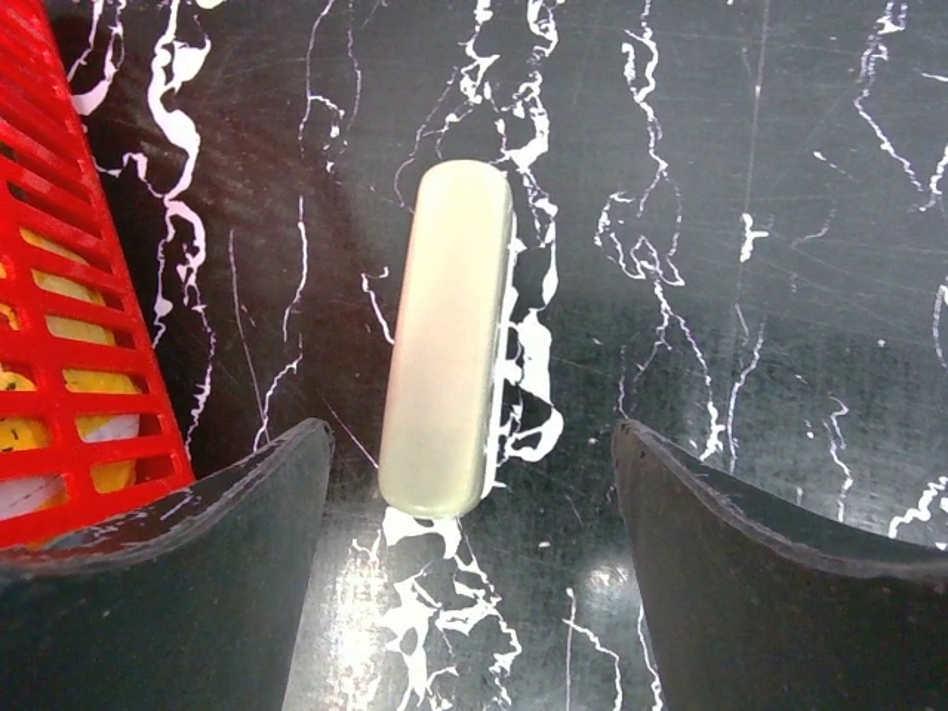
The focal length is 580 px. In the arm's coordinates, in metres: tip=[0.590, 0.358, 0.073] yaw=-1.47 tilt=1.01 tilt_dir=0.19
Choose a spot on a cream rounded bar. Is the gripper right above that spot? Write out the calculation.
Cream rounded bar: pixel (442, 403)
Where the gripper would land: (476, 437)
Gap right in the image ≈ -0.009 m
Gap up in the image ≈ 0.010 m
Image right, in the arm's axes = (cos(yaw), sin(yaw)) = (cos(-1.47), sin(-1.47)) = (0.101, -0.995)
Image up, in the arm's axes = (-sin(yaw), cos(yaw)) = (0.995, 0.101)
Move = gap right × image right + gap up × image up = -0.009 × (0.101, -0.995) + 0.010 × (0.995, 0.101) = (0.009, 0.010) m
Target = tip + move = (0.590, 0.358) + (0.009, 0.010) = (0.599, 0.368) m
Length of the move = √(0.009² + 0.010²) = 0.013 m
Lined up (within 0.02 m)? 0.013 < 0.02, so yes
